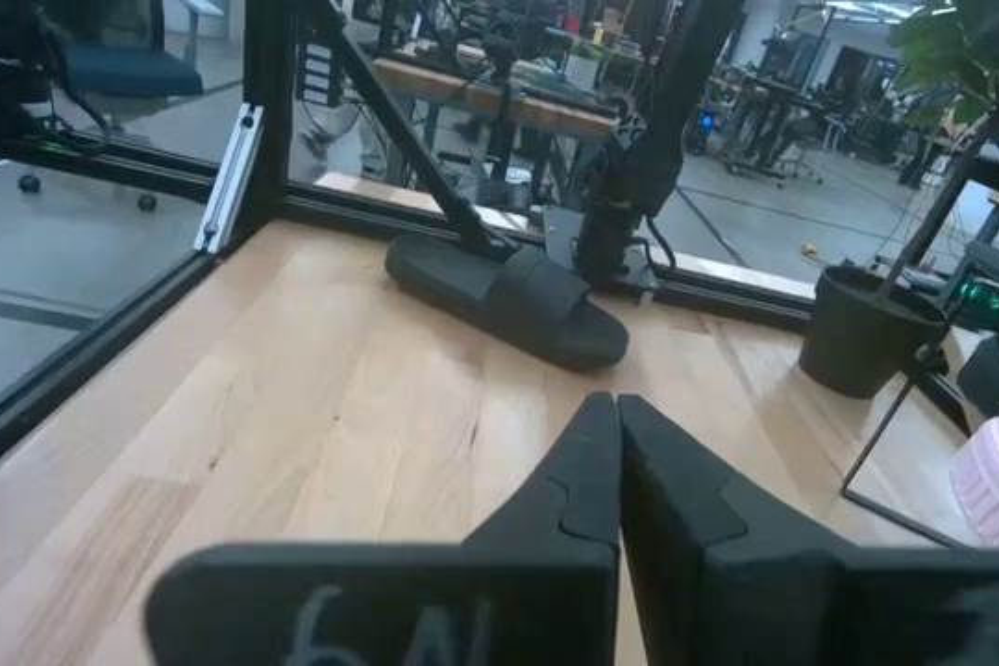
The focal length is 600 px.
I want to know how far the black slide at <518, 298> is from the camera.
About 497 millimetres
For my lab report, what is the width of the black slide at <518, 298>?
About 82 millimetres
